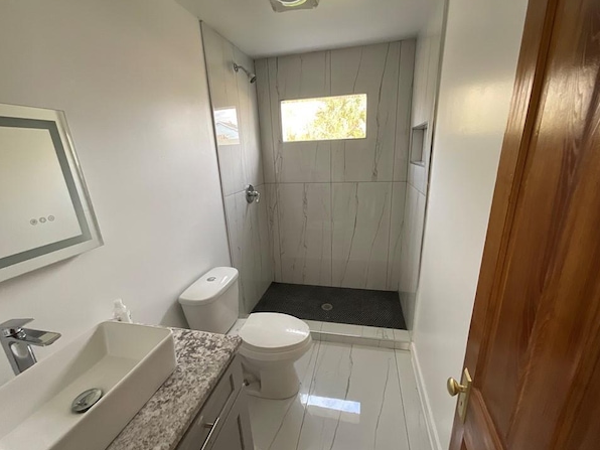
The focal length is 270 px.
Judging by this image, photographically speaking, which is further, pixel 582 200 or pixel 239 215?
pixel 239 215

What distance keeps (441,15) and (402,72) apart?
2.55ft

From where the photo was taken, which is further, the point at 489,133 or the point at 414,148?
the point at 414,148

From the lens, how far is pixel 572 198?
14.5 inches

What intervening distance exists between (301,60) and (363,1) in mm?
889

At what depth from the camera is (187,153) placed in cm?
159

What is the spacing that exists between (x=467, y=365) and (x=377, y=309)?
1.87 metres

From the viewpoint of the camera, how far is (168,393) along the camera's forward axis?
77 cm

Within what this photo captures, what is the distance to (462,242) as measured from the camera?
3.56 feet

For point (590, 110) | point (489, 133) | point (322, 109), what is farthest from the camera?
point (322, 109)

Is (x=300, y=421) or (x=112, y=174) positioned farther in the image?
(x=300, y=421)

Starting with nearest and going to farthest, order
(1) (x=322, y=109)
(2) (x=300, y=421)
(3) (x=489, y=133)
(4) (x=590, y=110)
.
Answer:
(4) (x=590, y=110) < (3) (x=489, y=133) < (2) (x=300, y=421) < (1) (x=322, y=109)

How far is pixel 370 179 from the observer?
8.17 ft

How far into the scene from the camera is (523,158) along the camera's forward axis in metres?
0.49

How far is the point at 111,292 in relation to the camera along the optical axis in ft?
3.60

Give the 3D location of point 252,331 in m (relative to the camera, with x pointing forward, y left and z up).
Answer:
(1.60, 0.28, -0.64)

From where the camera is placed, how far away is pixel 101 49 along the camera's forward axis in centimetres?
106

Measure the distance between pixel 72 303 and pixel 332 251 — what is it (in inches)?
85.1

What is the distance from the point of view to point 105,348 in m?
0.93

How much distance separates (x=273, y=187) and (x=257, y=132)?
1.77 ft

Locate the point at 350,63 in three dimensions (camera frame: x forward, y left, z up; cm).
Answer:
(226, -42, 133)

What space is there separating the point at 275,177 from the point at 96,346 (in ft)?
6.70

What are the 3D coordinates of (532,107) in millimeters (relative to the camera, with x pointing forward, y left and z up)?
(461, -395, 200)
